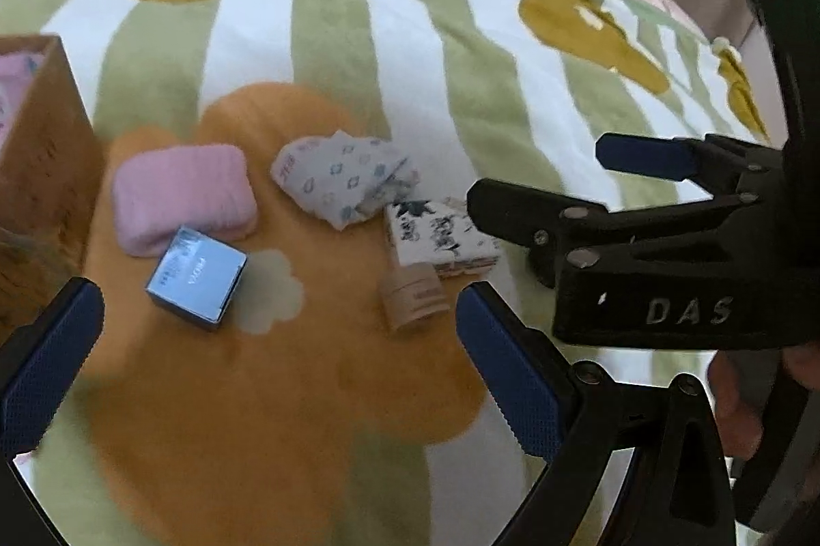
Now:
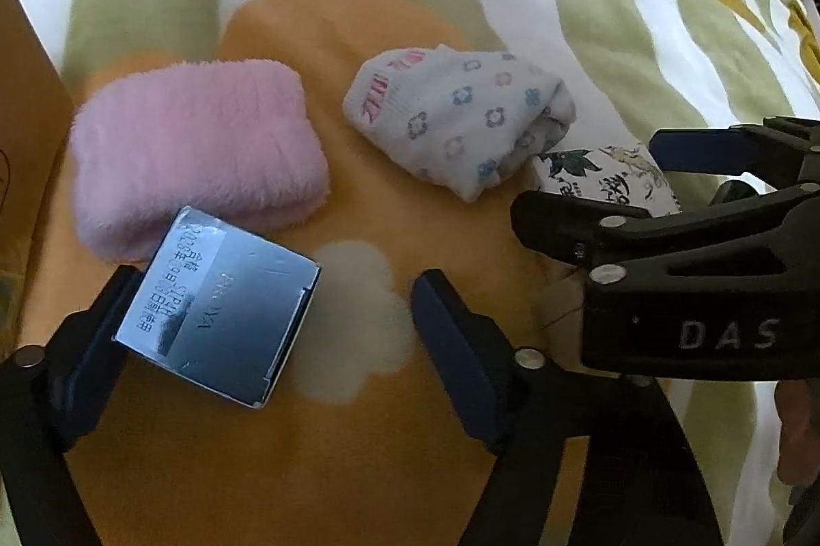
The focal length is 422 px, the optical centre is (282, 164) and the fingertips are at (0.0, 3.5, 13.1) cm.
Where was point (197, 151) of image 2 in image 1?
[186, 197]
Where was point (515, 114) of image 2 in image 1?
[367, 180]
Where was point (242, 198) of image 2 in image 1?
[210, 223]
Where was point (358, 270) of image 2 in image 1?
[272, 264]
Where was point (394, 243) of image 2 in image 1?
[294, 251]
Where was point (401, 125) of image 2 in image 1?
[300, 185]
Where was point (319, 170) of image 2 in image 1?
[252, 210]
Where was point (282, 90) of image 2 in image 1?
[234, 164]
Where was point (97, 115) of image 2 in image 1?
[130, 176]
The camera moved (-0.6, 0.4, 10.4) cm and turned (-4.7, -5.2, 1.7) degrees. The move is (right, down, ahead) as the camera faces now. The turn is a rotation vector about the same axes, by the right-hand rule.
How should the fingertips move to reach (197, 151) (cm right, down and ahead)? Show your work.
Same point in image 1: (186, 197)
Lens distortion: small
Without the rotation = (186, 197) rotated by (4.7, 5.2, -1.7) degrees = (226, 164)
Disparity in x = 226 - 197 = 29 px
Pixels from centre = 226 - 282 = -56 px
Depth = (focal length * move right - pixels from centre * move ahead) / disparity = (422 * (-0.6) - (-56) * 10.4) / 29 = (-253.2 - (-582.4)) / 29 = 329.2 / 29 = 11.4 cm
Right of the camera = (x - centre x) * depth / focal length = (197 - 282) * 11.4 / 422 = -2.3 cm
Down from the camera = (y - centre y) * depth / focal length = (151 - 164) * 11.4 / 422 = -0.4 cm
From the fingertips = (right, down, depth) - fingertips = (-2.3, -0.4, 11.4) - (0.0, 3.5, 13.1) = (-2.3, -3.9, -1.7) cm
Is that point where the fingertips would close? no
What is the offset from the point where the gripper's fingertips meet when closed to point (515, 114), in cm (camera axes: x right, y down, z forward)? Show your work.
Same point in image 1: (367, 180)
Lens distortion: too large to triangulate
Depth: about 11.4 cm
Right of the camera: about 7.1 cm
Down from the camera: about -1.5 cm
From the fingertips = (right, down, depth) - fingertips = (7.1, -1.5, 11.4) - (0.0, 3.5, 13.1) = (7.1, -5.0, -1.7) cm
Is that point where the fingertips would close? no
